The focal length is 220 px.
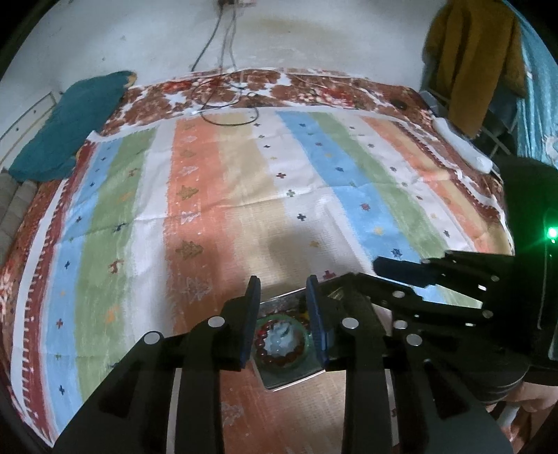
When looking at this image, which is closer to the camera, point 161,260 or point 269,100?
point 161,260

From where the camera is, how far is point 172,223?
1.050 ft

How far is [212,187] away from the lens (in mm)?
385

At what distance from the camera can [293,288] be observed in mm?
286

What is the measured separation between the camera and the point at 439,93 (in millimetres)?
824

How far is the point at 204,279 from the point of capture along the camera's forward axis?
271 millimetres

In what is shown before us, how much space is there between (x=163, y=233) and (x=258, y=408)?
0.932ft

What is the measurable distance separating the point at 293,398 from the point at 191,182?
396 mm

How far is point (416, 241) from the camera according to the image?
36.3cm

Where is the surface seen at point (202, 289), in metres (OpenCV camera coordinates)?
(-0.105, 0.077, 0.260)

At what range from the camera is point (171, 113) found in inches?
22.35

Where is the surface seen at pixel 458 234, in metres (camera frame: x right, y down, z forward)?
(0.427, 0.010, 0.393)

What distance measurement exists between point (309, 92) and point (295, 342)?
88.0 cm

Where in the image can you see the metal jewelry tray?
(279, 382)

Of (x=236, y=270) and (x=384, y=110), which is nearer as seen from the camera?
(x=236, y=270)

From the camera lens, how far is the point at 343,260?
321 millimetres

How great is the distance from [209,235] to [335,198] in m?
0.24

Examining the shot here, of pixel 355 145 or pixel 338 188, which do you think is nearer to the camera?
pixel 338 188
